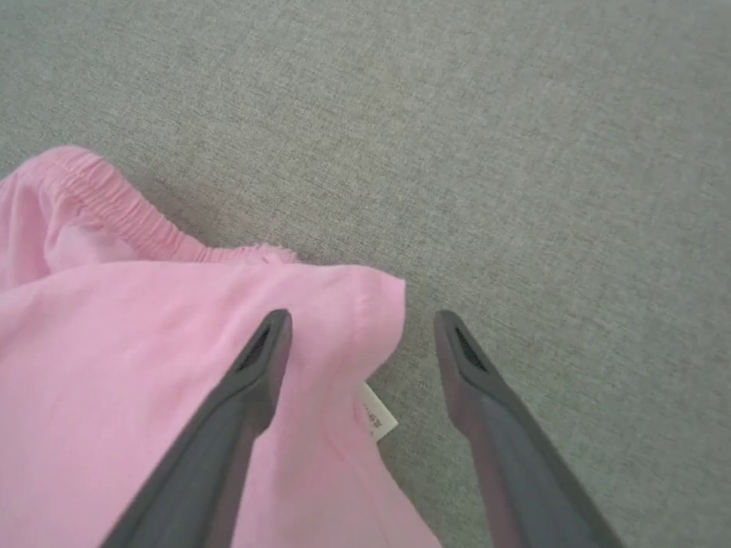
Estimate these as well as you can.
Q: Quick one: pixel (195, 330) or pixel (360, 119), which is farther out from the camera?
(A) pixel (360, 119) (B) pixel (195, 330)
A: A
Q: Give me the depth of pixel (324, 106).
(A) 12.7 inches (B) 6.3 inches
A: B
Q: Quick one: pixel (599, 303) or pixel (201, 452), which is farther out from the camera?
(A) pixel (201, 452) (B) pixel (599, 303)
A: B
Q: Based on this photo, what's the distance between pixel (687, 195) and pixel (324, 106)?
(A) 1.7 inches (B) 6.0 inches (C) 3.2 inches
A: B
